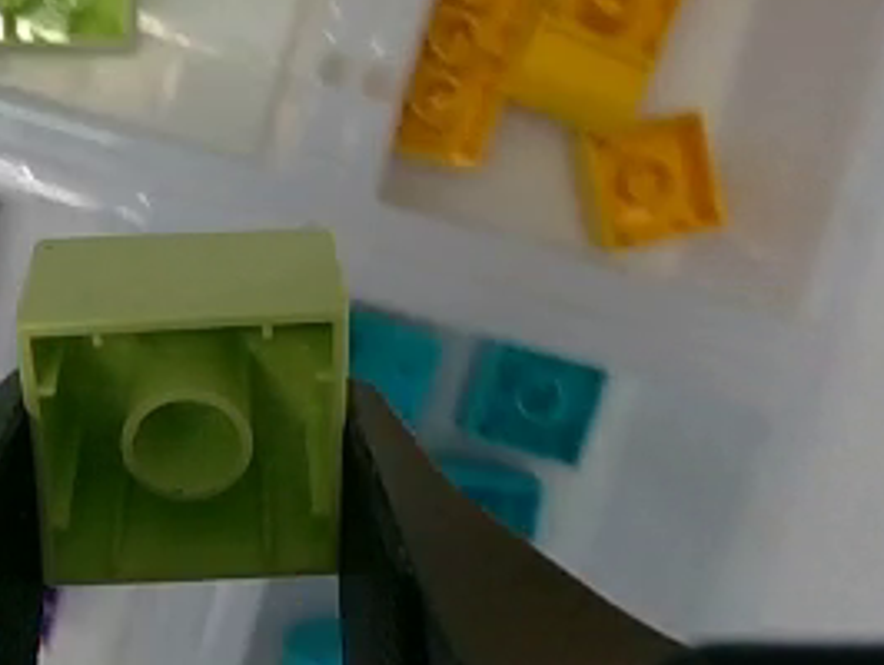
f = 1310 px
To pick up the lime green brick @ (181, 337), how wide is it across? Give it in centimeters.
3.2cm
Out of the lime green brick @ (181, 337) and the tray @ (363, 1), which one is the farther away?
the tray
